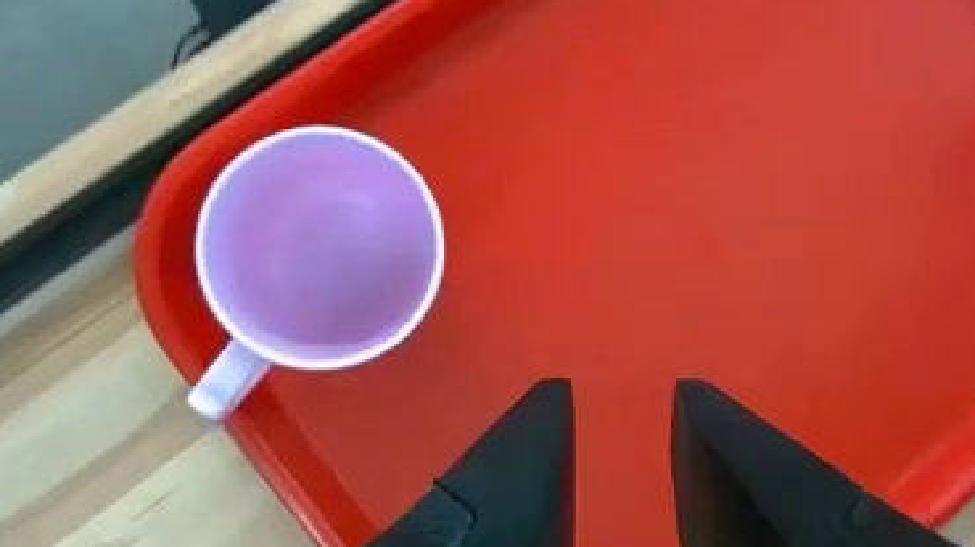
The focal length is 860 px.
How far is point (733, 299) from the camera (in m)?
0.43
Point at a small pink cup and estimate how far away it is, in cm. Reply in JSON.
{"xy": [318, 218], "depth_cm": 38.1}
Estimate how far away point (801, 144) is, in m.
0.43
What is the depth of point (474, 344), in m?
0.40
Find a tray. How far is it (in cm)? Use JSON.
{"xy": [741, 96], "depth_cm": 43.0}
